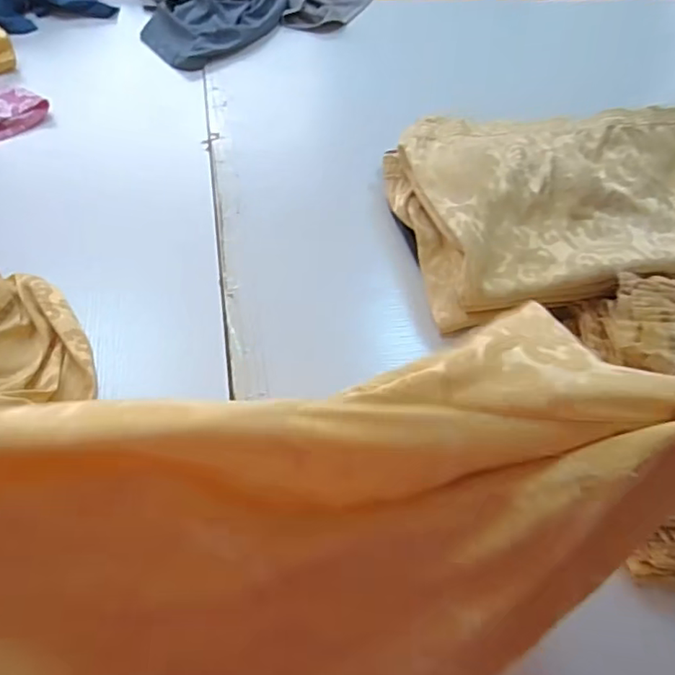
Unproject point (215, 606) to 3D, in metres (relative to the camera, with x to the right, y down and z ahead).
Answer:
(-0.077, 0.167, 0.368)

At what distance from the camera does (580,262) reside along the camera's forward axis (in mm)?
652

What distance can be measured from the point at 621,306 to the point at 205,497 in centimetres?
47.8

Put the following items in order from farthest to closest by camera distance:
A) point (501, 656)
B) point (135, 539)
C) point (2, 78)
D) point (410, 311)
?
point (2, 78)
point (410, 311)
point (501, 656)
point (135, 539)

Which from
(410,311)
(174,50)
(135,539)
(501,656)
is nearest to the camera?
(135,539)

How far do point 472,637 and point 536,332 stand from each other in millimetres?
198

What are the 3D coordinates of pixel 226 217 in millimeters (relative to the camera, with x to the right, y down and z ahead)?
(-147, -158, 741)

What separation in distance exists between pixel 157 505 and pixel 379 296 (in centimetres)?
45.6

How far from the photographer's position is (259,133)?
0.850 meters

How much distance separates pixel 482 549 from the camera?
0.356 metres

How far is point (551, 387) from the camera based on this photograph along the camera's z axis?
0.347 m

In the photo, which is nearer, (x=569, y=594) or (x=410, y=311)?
(x=569, y=594)

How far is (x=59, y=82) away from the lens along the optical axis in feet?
2.836

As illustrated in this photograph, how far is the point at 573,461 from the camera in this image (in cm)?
34.9

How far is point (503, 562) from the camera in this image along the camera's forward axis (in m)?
0.354

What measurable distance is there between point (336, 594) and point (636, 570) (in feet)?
1.108

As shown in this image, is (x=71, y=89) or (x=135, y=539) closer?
(x=135, y=539)

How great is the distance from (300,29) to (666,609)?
0.970 m

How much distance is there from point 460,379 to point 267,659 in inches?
8.70

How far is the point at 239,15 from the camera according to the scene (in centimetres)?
97.3

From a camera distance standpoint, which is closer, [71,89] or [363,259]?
[363,259]

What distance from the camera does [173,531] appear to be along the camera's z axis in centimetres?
35.5

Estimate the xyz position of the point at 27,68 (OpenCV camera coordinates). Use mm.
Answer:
(-497, -430, 875)
